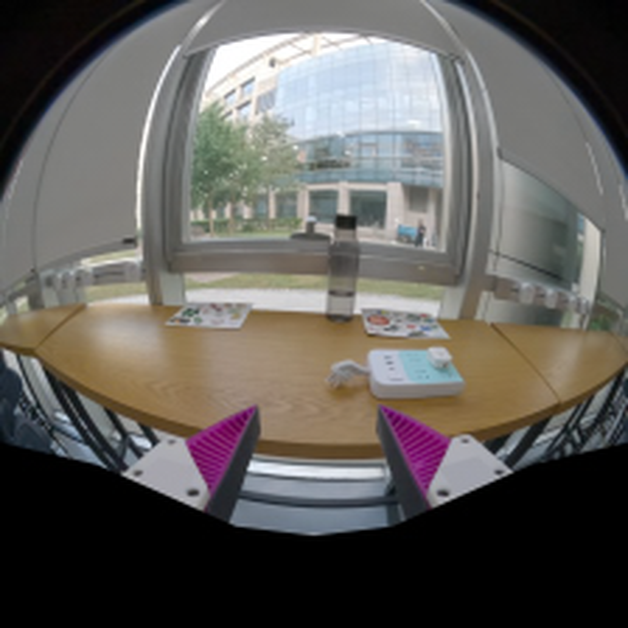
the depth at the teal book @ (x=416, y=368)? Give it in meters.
0.369 meters from the camera.
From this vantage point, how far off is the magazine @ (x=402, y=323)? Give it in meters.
I'd say 0.589 meters.
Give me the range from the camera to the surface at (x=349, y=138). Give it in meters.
Roughly 0.567 meters from the viewpoint.
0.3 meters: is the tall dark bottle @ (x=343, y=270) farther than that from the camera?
yes
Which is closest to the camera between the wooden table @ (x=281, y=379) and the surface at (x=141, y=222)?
The wooden table @ (x=281, y=379), I think.
